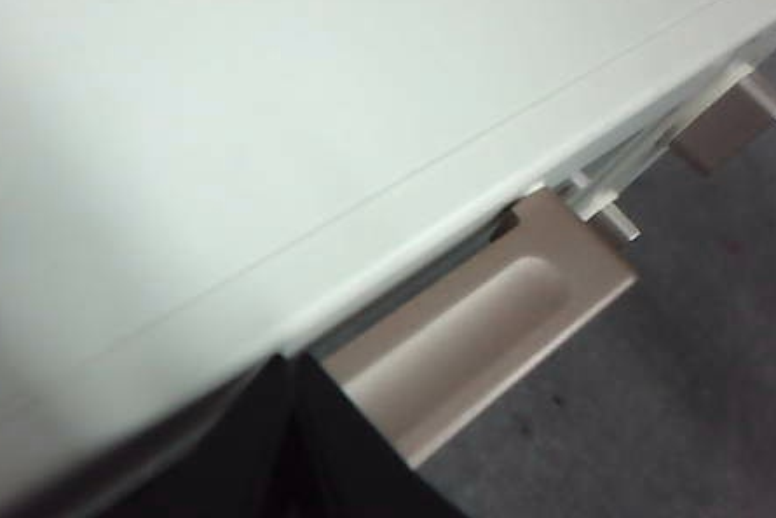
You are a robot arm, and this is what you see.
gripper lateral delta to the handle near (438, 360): right 2.4 centimetres
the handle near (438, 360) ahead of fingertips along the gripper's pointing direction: 1.5 centimetres
